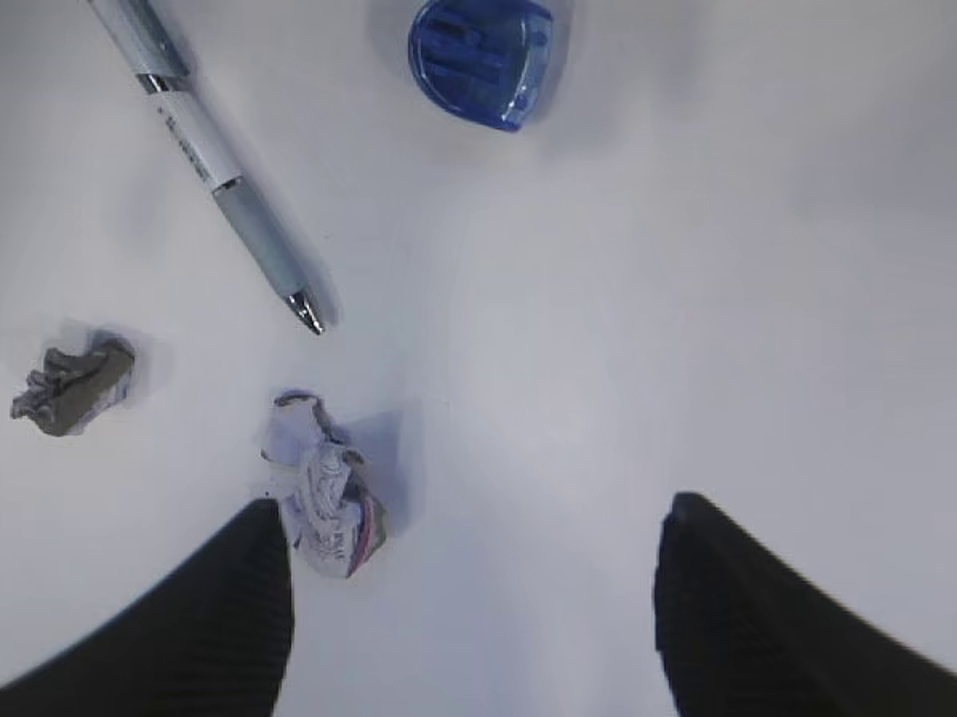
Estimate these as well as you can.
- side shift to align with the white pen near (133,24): Left by 98 millimeters.
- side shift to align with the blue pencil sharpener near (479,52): Right by 6 millimeters.
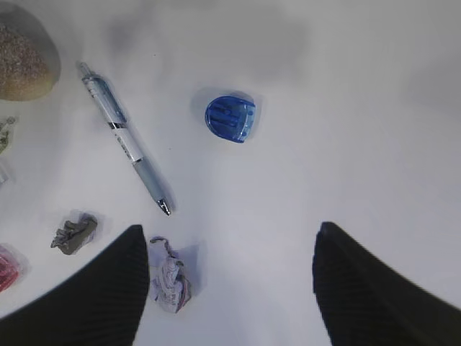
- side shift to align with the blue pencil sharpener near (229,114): Right by 4 millimeters.
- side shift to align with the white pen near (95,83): Left by 109 millimeters.
